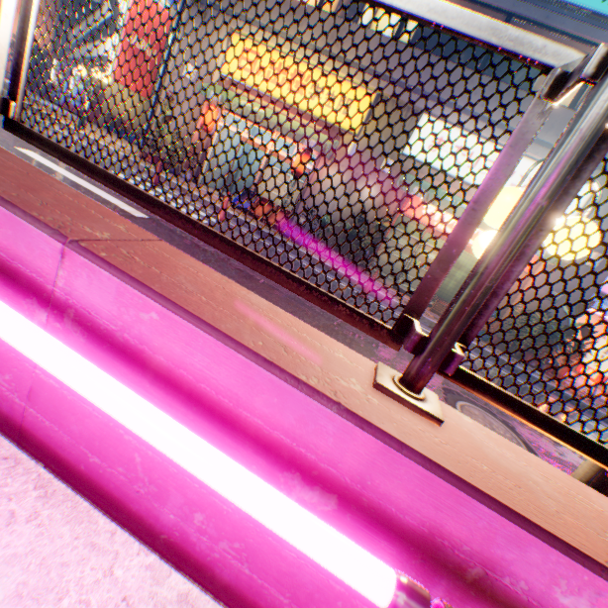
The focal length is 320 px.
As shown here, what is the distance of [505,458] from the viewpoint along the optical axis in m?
1.11

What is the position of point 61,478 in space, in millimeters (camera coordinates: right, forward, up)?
(-1012, 1326, -730)

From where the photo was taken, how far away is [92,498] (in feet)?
4.27

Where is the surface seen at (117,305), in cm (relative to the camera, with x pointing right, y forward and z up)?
(-64, 108, 0)

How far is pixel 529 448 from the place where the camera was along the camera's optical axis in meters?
4.58

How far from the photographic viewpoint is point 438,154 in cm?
120

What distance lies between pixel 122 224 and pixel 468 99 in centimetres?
153

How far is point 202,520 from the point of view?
116 cm

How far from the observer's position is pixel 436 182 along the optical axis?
10.3 meters

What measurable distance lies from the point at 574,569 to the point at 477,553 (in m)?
0.23

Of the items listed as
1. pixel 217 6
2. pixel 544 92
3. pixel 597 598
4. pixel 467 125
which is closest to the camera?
pixel 597 598

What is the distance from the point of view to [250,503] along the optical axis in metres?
0.81

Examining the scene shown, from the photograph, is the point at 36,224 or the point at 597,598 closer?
the point at 597,598

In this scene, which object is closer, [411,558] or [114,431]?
[411,558]

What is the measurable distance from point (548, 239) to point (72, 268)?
8.71 feet

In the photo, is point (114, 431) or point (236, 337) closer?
point (236, 337)

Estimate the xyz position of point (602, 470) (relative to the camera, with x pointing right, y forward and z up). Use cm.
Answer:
(160, 171, -89)

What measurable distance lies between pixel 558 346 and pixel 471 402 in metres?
6.11

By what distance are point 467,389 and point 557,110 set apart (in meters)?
11.6

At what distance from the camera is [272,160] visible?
1473 cm

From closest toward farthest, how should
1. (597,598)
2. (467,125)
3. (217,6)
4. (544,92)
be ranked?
1. (597,598)
2. (544,92)
3. (467,125)
4. (217,6)

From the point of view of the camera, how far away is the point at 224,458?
2.81ft

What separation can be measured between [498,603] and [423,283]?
39.5 inches
